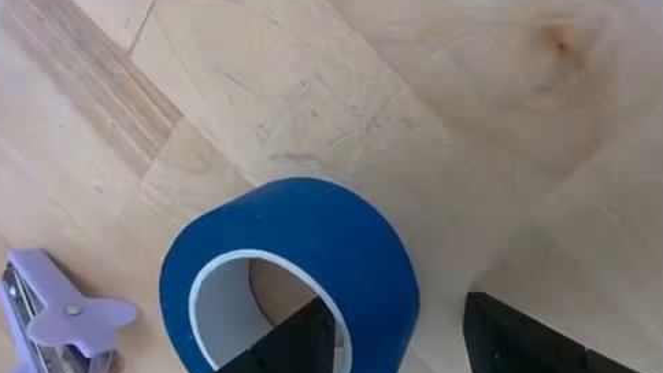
To keep the lilac staple remover at [55, 333] from colliding with the blue tape roll at [289, 299], which sideways direction in the image should it not be moved, right or left?
a) left
b) right
=> b
Which way would you flick the blue tape roll at [289, 299], right or left from the camera's view, to shrink its gap to the lilac staple remover at [55, 333]?
a) right
b) left
=> b
